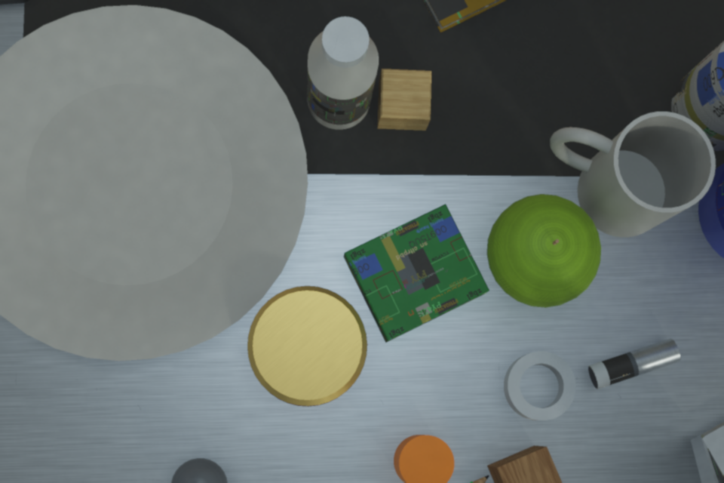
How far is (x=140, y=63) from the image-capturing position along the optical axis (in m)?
0.93

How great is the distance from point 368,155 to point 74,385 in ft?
0.90

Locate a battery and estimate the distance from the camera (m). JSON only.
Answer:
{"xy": [634, 363], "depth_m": 0.907}

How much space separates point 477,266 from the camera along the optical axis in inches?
35.60

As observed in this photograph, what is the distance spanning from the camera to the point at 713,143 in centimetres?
92.4

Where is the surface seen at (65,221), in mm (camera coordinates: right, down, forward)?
(-217, -15, 916)

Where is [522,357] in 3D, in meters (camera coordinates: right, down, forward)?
(0.116, 0.084, 0.903)

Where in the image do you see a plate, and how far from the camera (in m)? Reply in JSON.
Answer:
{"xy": [142, 183], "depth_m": 0.923}

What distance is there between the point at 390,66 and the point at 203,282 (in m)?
0.22

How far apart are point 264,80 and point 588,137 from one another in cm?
24.3

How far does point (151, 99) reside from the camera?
93.2cm

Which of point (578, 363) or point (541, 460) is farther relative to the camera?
point (578, 363)

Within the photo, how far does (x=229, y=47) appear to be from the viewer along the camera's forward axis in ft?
3.04

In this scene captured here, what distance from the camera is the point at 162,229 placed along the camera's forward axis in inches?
36.15

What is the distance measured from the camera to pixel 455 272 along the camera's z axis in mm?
903

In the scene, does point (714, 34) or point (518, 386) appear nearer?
point (518, 386)

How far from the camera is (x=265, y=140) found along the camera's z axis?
3.028ft

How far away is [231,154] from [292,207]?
0.06m
